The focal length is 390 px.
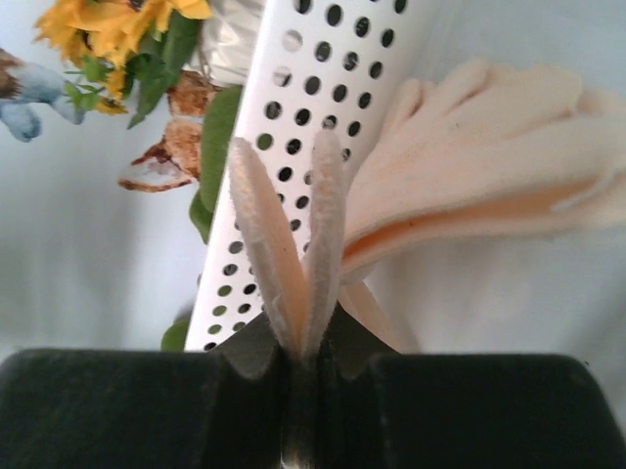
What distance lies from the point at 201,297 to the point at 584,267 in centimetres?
17.8

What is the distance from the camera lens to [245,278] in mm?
220

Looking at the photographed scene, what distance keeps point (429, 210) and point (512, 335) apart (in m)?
0.069

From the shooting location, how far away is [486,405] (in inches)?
1.19

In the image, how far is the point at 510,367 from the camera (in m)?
0.032

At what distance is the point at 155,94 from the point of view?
27.2 centimetres

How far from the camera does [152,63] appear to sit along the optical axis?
249mm

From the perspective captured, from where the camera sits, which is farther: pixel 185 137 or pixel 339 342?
pixel 185 137

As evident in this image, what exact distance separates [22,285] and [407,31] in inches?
15.10

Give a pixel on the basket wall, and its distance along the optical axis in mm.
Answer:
(323, 98), 180 mm

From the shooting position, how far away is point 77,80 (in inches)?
11.80

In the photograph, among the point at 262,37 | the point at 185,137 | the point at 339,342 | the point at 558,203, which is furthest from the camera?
the point at 185,137

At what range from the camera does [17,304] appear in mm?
355

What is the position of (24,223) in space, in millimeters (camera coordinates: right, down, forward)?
(-250, -13, 328)

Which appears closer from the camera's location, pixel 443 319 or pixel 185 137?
pixel 443 319

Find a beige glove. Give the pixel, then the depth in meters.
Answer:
[469, 161], 0.127 meters

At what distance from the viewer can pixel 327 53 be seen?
17.0cm

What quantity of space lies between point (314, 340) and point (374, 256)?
0.192 ft

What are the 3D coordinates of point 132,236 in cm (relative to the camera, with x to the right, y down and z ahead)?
(-18.1, -0.2, 38.1)
